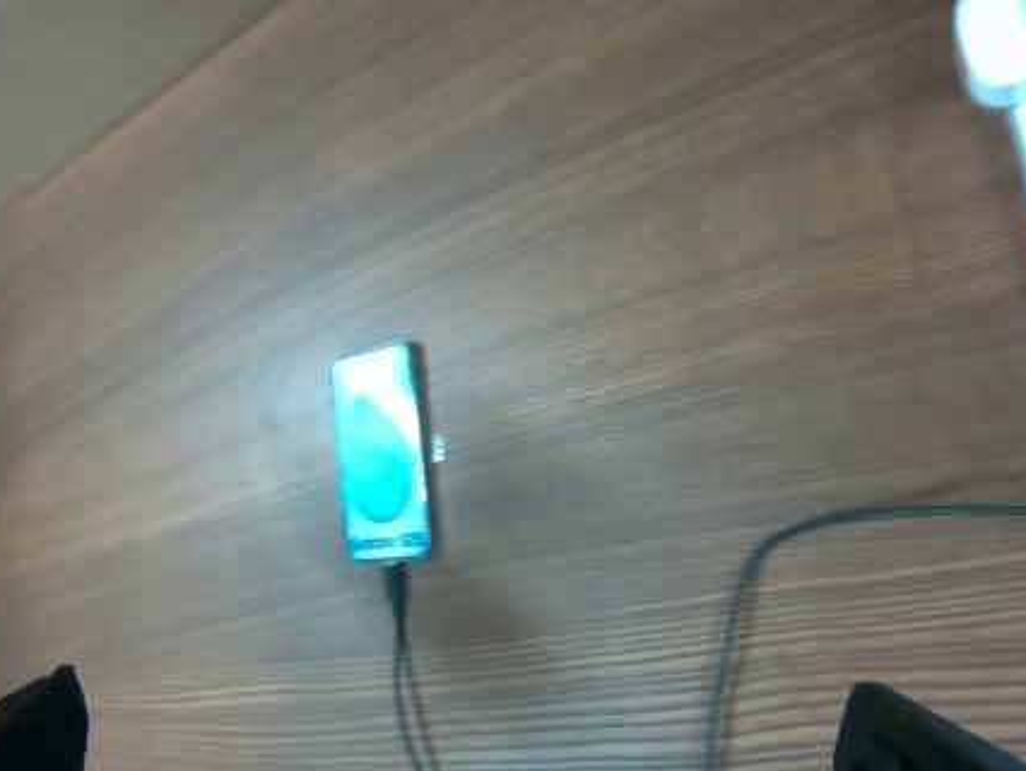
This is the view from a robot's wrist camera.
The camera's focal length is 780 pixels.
<question>Roughly how long would you say the phone is? Answer in a sentence.</question>
<answer>The real-world length of the phone comes to approximately 0.146 meters.</answer>
